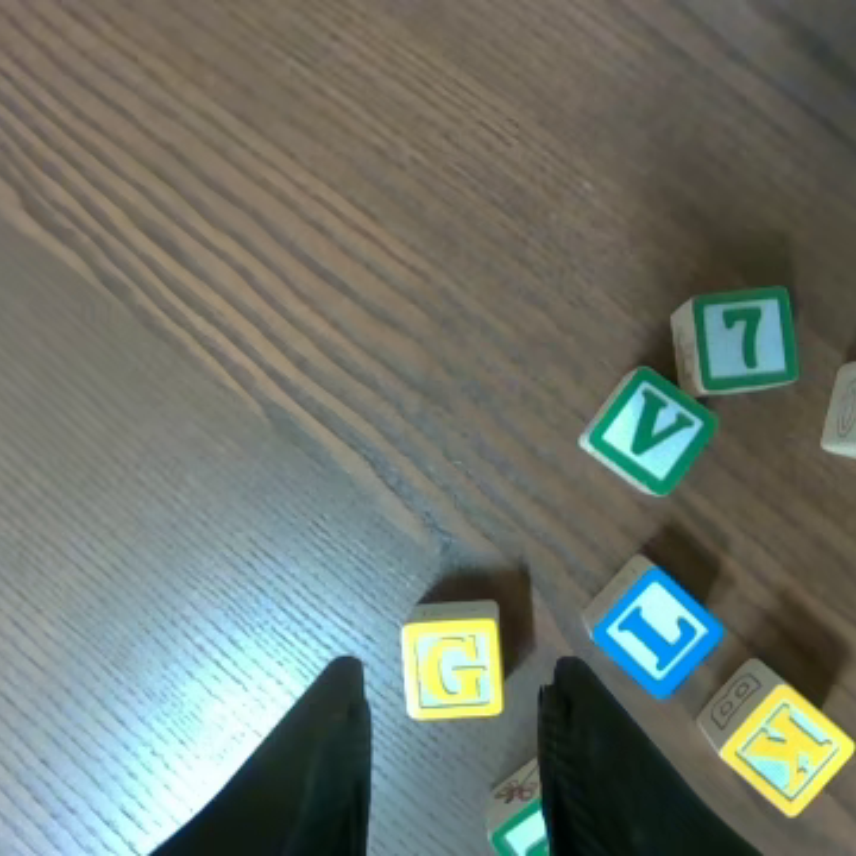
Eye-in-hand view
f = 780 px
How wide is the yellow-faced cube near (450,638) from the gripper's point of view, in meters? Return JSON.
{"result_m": 0.030}

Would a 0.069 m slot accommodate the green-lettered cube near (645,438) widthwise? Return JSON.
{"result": true}

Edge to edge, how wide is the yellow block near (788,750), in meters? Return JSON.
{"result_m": 0.030}

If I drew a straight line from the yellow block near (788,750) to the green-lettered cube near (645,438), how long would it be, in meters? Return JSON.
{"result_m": 0.103}

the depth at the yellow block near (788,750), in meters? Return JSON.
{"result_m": 0.232}

